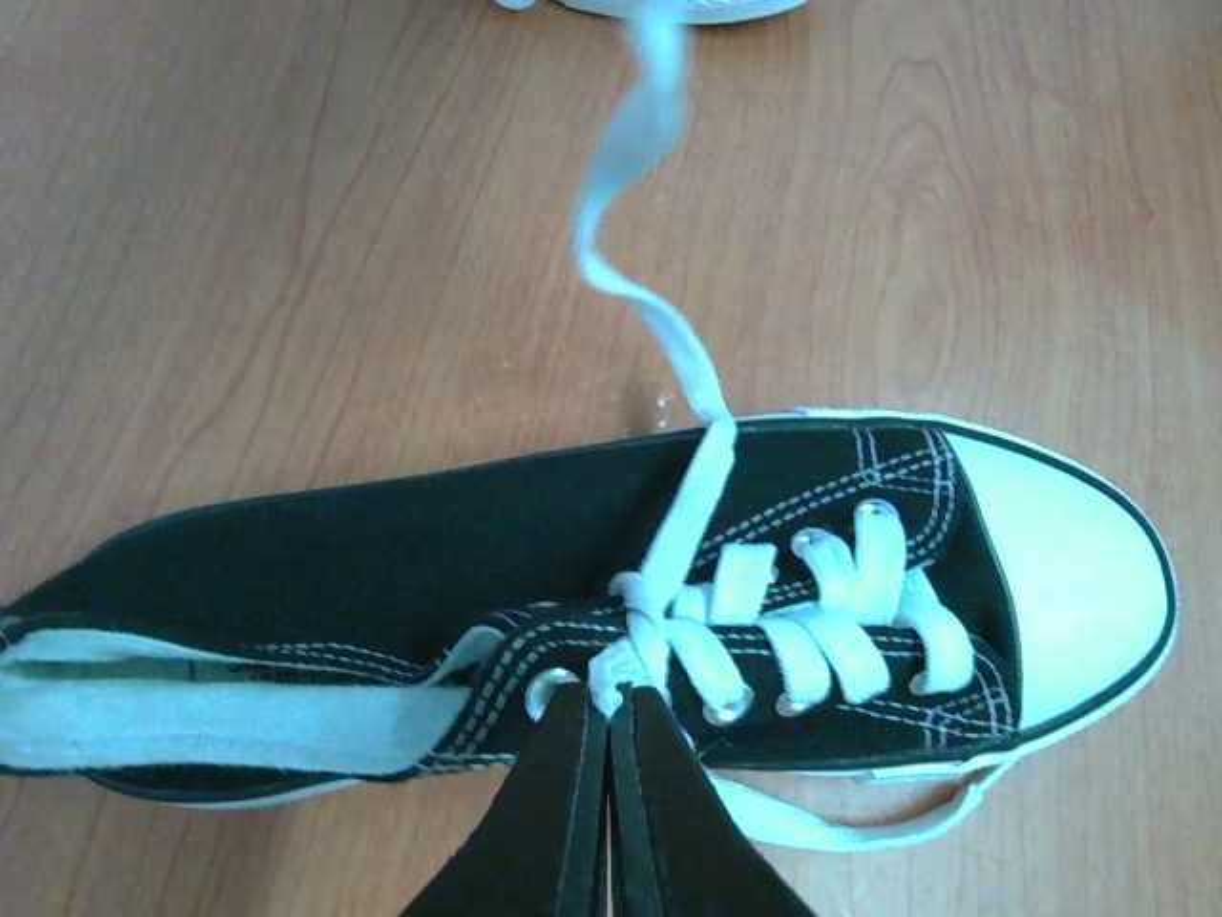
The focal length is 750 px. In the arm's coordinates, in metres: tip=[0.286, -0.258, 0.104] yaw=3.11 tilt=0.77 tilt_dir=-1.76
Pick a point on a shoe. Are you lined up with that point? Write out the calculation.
Shoe: at (871, 593)
Where the gripper would land if it went straight down: (609, 731)
Error right in the picture ≈ 0.061 m
Error up in the picture ≈ 0.026 m
Picture right, in the arm's axes = (cos(yaw), sin(yaw)) = (cos(3.11), sin(3.11)) = (-1.000, 0.032)
Picture up, in the arm's axes = (-sin(yaw), cos(yaw)) = (-0.032, -1.000)
Move = error right · picture right + error up · picture up = 0.061 · (-1.000, 0.032) + 0.026 · (-0.032, -1.000) = (-0.062, -0.024) m
Goal = tip + move = (0.286, -0.258) + (-0.062, -0.024) = (0.224, -0.282) m
Distance to move = √((-0.062)² + (-0.024)²) = 0.066 m
Lined up (within 0.02 m)? 0.066 ≥ 0.02, so no
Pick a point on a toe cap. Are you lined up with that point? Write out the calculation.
Toe cap: at (1083, 562)
Where the gripper would land if it went straight down: (609, 731)
Error right in the picture ≈ 0.117 m
Error up in the picture ≈ 0.035 m
Picture right, in the arm's axes = (cos(yaw), sin(yaw)) = (cos(3.11), sin(3.11)) = (-1.000, 0.032)
Picture up, in the arm's axes = (-sin(yaw), cos(yaw)) = (-0.032, -1.000)
Move = error right · picture right + error up · picture up = 0.117 · (-1.000, 0.032) + 0.035 · (-0.032, -1.000) = (-0.118, -0.031) m
Goal = tip + move = (0.286, -0.258) + (-0.118, -0.031) = (0.168, -0.289) m
Distance to move = √((-0.118)² + (-0.031)²) = 0.122 m
Lined up (within 0.02 m)? 0.122 ≥ 0.02, so no
